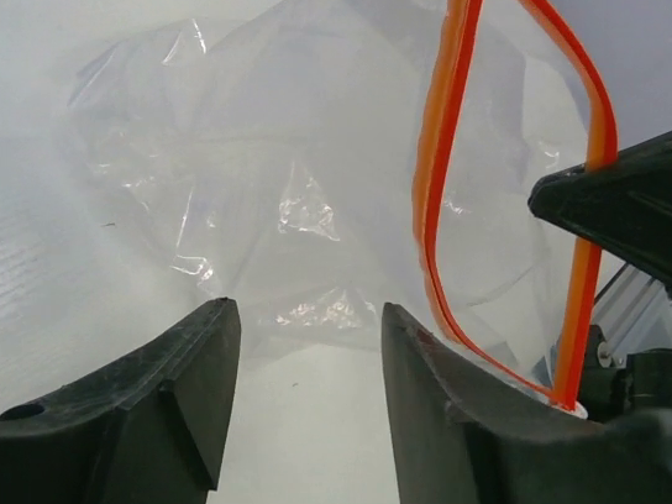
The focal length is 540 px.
### Depth estimate for the spot at (119, 423), please. Give it in mm.
roughly 68 mm

### how far away is the spot at (549, 114) from the camera in this shot
Give it in mm.
roughly 635 mm

### What's the range from the camera to the spot at (183, 103)? Give it in mm.
roughly 367 mm

### Judging from the image, how far is the spot at (321, 1) from the spot at (119, 423)? Give it in mm.
roughly 455 mm

### How far off is the spot at (321, 1) from whoever took this picture? Give it in mm.
roughly 456 mm

### what's the gap in depth from the spot at (330, 351) to the spot at (545, 264)
Give it in mm.
roughly 178 mm

### what is distance of the spot at (200, 53) to the camera
Give it in mm.
roughly 381 mm

### What's the length of the vector from the spot at (200, 53) to the spot at (183, 103)? Give it in mm.
roughly 42 mm

